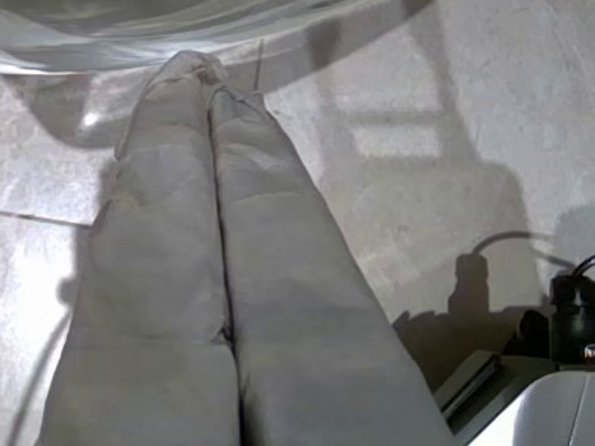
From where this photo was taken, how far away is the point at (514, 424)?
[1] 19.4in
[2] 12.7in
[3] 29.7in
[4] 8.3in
[1] 19.4in
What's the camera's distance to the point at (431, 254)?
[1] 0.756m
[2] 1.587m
[1] 0.756m
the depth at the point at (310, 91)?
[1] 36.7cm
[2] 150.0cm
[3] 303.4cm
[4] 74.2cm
[4] 74.2cm
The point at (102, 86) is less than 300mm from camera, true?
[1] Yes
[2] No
[2] No
